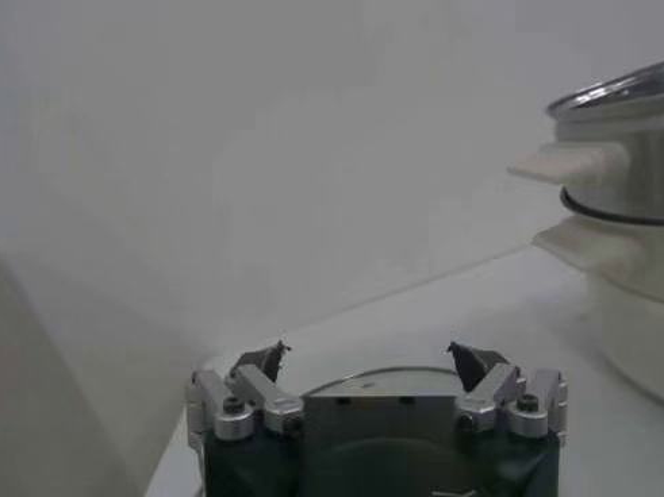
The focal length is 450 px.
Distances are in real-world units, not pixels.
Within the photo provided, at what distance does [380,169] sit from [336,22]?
0.196 meters

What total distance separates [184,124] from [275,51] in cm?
14.9

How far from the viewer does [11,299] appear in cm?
62.4

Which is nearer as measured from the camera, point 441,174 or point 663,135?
point 663,135

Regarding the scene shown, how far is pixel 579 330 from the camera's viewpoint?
16.93 inches

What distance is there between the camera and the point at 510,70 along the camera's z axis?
1.953ft

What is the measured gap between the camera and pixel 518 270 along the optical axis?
59.8 cm

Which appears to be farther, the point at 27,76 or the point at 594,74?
the point at 594,74

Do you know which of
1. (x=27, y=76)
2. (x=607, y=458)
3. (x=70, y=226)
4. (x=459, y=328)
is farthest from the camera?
(x=70, y=226)

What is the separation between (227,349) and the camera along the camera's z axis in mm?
672

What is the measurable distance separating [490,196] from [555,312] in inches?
8.61

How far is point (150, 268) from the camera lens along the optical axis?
2.063 ft

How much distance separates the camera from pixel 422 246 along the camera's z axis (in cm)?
65.2

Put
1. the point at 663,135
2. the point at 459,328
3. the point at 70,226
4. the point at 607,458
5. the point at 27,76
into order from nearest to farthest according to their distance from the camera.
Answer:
the point at 663,135
the point at 607,458
the point at 459,328
the point at 27,76
the point at 70,226

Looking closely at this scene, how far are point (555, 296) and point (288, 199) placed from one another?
35.9 cm

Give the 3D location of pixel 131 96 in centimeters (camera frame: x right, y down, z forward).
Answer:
(-25.2, -19.2, 56.6)

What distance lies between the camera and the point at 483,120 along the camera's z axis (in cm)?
61.0

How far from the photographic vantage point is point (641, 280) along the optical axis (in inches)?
11.04

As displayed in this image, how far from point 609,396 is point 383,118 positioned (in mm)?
418

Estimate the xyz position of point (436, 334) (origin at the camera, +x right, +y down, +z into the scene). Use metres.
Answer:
(0.121, 0.100, 0.514)

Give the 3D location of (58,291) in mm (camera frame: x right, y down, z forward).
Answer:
(-381, 59, 627)

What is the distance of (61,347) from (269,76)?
486 mm

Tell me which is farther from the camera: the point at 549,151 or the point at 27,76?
the point at 27,76
